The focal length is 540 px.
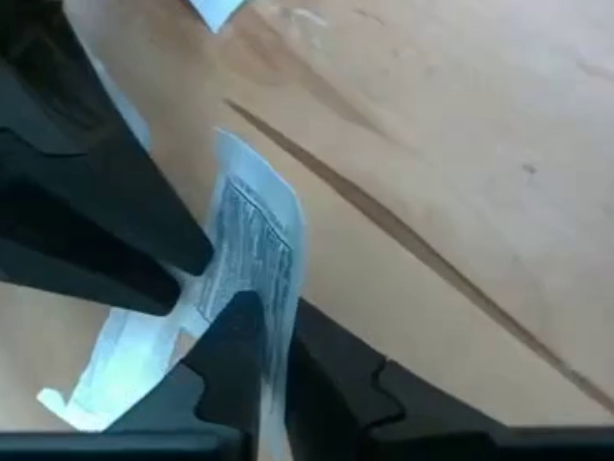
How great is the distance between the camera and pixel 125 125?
0.115 meters

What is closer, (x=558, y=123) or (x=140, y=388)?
(x=558, y=123)

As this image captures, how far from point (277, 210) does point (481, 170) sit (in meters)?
0.038

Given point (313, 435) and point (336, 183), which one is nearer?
point (313, 435)

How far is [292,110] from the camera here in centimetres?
11.5

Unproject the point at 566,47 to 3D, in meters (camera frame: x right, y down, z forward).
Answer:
(0.040, -0.029, 0.091)

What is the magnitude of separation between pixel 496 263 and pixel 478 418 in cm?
3.5

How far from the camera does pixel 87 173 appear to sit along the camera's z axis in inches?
4.08

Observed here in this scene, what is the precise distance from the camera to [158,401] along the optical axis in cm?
6.3

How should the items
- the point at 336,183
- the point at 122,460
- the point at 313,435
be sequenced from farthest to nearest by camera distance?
the point at 336,183 → the point at 313,435 → the point at 122,460

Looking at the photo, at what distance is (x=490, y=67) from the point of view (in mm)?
96

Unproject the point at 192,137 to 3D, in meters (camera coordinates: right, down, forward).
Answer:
(-0.028, -0.022, 0.128)

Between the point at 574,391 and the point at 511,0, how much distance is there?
0.063m

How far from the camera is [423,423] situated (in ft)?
0.208

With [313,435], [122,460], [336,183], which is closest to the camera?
[122,460]

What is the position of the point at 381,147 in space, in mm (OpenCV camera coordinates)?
(14, -16, 106)

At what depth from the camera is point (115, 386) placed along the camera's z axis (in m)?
0.142

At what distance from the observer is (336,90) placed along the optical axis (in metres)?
0.110

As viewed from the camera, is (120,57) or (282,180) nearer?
(282,180)

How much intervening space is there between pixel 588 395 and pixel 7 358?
0.163m

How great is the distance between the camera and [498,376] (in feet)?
0.315

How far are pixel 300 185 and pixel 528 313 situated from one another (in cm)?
4.8
